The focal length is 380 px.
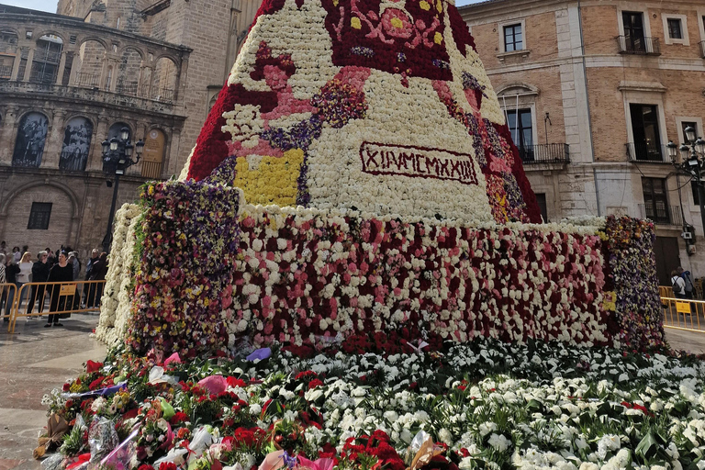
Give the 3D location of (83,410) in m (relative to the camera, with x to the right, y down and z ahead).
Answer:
(-1.99, 1.30, 2.83)

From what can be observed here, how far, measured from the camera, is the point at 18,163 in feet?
60.6

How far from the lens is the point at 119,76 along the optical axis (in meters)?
21.4

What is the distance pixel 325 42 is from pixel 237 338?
14.9 ft

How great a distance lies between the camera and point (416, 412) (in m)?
2.50

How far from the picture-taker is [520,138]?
17469mm

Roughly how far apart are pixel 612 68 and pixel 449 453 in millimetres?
20613

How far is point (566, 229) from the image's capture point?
575 centimetres

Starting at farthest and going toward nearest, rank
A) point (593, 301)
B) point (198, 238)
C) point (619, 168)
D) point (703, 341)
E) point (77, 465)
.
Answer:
point (619, 168)
point (703, 341)
point (593, 301)
point (198, 238)
point (77, 465)

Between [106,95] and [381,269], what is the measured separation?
21.0 meters

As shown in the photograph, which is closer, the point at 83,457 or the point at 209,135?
the point at 83,457

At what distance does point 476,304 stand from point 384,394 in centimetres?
266

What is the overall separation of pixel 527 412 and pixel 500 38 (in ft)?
66.3

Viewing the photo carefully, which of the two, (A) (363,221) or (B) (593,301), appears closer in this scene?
(A) (363,221)

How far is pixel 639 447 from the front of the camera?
2.02 metres

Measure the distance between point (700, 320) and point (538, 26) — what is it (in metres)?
14.3

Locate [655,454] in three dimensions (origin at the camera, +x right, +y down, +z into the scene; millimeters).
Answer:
(1593, 1154, 2002)

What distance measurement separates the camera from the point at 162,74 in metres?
22.4

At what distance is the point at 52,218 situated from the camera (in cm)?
1830

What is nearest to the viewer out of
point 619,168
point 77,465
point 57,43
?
point 77,465

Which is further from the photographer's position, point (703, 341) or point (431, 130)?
point (703, 341)

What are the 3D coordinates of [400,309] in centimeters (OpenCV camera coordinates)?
(59, 92, 469)

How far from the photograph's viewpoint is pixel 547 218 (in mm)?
16047
